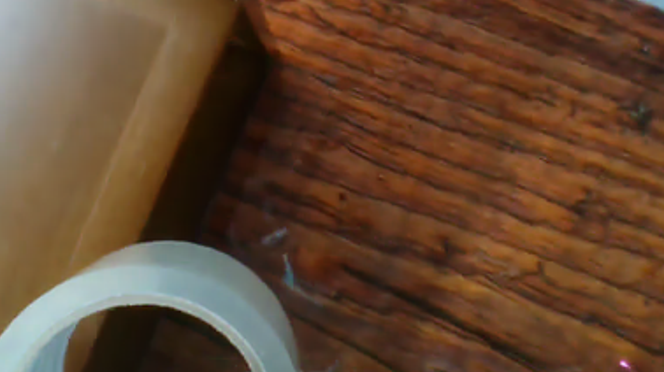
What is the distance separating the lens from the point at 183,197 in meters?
0.573

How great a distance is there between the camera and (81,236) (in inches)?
12.84

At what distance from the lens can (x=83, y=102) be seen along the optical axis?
32.3 cm

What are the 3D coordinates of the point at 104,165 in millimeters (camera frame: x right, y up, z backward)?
(-94, 8, -324)

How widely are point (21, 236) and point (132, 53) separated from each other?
89mm

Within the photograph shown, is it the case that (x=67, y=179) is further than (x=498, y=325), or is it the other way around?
(x=498, y=325)

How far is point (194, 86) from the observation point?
324 millimetres

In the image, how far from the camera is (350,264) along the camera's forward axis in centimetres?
59.9

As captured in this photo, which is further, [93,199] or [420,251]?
[420,251]

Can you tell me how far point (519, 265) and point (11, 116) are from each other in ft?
1.314

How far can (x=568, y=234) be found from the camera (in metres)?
0.603

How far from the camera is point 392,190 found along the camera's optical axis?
23.52 inches

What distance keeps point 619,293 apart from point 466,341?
0.119 metres

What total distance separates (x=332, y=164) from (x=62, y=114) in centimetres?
29.5

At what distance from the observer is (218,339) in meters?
0.600

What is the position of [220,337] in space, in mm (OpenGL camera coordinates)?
(-85, -115, -600)

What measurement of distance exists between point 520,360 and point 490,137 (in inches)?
6.66

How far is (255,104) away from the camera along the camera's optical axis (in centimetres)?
59.3

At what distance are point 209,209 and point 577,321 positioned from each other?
28.8cm

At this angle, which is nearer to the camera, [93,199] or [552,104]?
[93,199]

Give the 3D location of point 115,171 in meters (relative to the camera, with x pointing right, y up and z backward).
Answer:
(-0.090, 0.006, -0.325)
